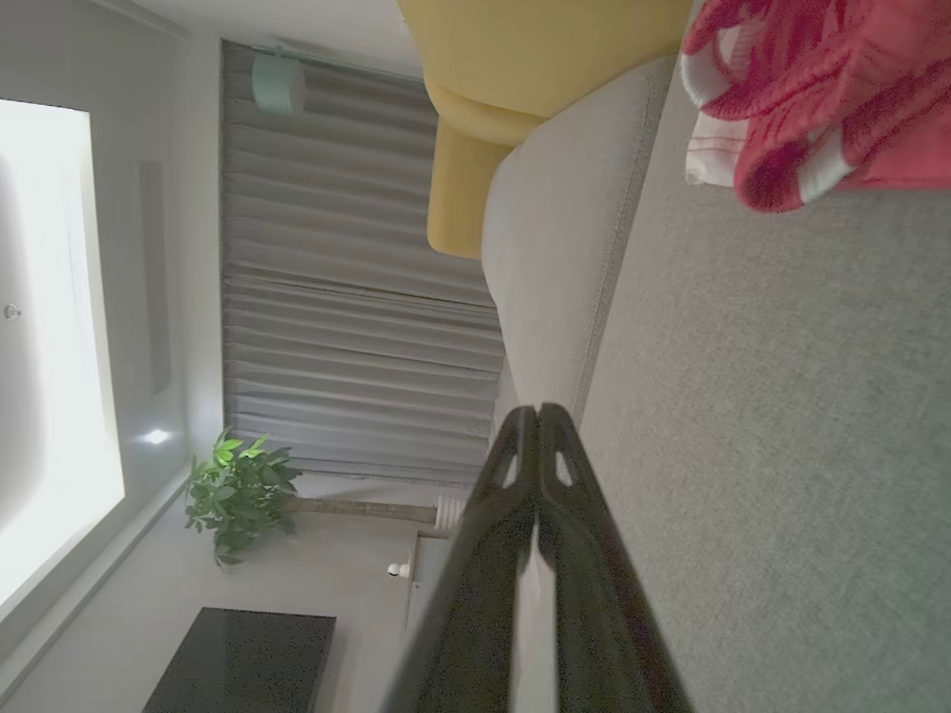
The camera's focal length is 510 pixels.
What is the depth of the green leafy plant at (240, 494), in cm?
320.3
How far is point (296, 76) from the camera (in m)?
2.648
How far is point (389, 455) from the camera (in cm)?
421.4
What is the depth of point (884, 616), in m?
0.133
